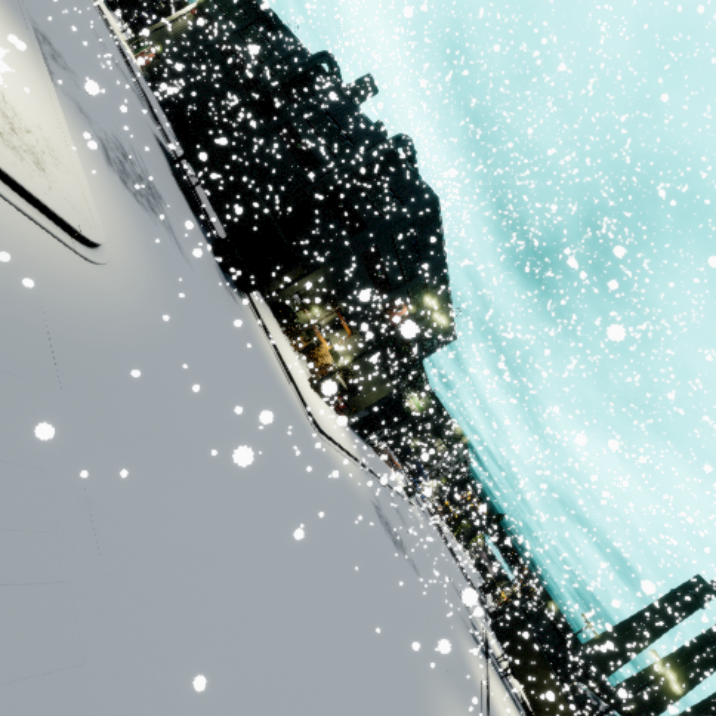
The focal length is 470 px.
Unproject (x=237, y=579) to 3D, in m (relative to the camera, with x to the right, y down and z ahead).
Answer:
(-2.17, 3.99, 8.77)

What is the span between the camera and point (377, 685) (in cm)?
1230

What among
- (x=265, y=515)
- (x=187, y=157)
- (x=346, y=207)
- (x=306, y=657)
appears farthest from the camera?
(x=346, y=207)

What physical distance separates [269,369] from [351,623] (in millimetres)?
12828

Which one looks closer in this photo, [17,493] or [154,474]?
[17,493]

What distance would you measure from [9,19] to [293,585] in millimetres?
18448

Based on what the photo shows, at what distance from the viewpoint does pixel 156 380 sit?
10.4 m

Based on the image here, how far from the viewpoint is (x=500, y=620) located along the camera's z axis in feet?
126

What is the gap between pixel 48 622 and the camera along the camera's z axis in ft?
16.0

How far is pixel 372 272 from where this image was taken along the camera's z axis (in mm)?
38367

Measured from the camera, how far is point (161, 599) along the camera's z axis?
21.6 ft

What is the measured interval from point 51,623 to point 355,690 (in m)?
8.24

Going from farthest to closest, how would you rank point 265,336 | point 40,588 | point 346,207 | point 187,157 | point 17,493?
1. point 346,207
2. point 187,157
3. point 265,336
4. point 17,493
5. point 40,588

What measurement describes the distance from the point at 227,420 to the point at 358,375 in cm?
2670

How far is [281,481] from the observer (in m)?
14.6

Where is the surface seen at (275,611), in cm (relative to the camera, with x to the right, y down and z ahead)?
(-159, 493, 944)

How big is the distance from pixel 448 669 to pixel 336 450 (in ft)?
39.5

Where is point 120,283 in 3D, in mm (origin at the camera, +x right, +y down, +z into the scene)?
(-5727, -1826, 11701)

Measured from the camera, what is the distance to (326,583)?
13084 mm

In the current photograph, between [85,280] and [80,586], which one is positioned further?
[85,280]

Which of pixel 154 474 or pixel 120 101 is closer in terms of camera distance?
pixel 154 474

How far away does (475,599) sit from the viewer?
452 centimetres

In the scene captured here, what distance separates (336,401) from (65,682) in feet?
97.7
